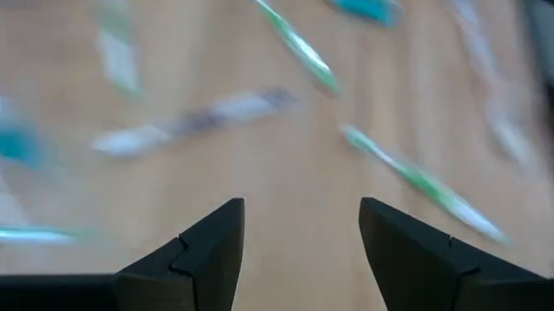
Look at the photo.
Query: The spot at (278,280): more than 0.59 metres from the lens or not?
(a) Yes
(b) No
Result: b
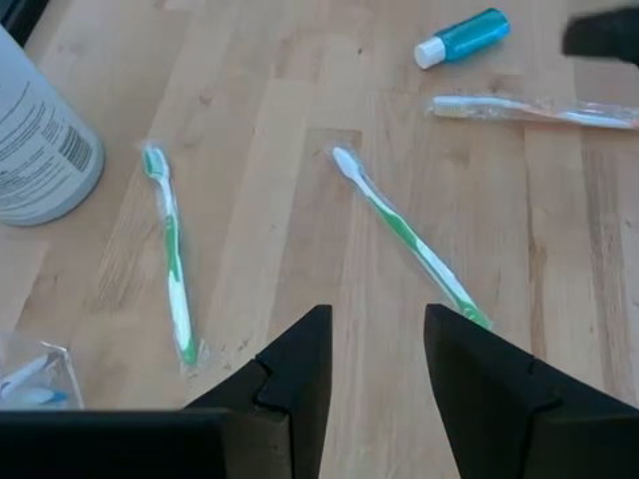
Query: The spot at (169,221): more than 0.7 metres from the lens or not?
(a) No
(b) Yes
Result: a
